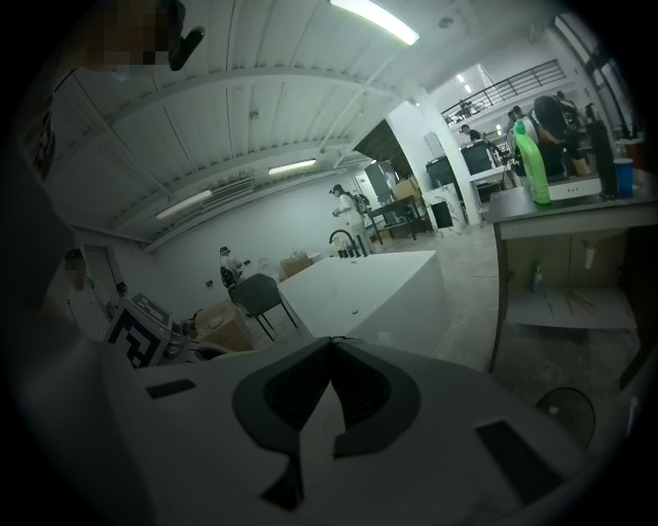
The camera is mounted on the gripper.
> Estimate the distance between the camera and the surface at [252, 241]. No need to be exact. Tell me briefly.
The camera is 376 cm from the surface at [252, 241].
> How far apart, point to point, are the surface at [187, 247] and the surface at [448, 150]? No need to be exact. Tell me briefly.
About 582 cm apart.
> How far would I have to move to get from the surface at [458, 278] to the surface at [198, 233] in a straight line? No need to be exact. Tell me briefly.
Approximately 499 cm.
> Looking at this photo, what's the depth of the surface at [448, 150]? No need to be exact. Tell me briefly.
The camera is 183 cm from the surface at [448, 150].
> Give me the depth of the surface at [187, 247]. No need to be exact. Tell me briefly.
Approximately 308 cm.
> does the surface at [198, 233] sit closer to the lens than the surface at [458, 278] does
Nope
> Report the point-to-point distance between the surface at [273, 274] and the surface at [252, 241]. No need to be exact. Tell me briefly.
approx 103 cm
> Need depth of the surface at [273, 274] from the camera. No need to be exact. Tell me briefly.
Its depth is about 387 cm.
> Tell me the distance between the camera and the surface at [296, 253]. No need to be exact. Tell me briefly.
Roughly 395 cm from the viewpoint.
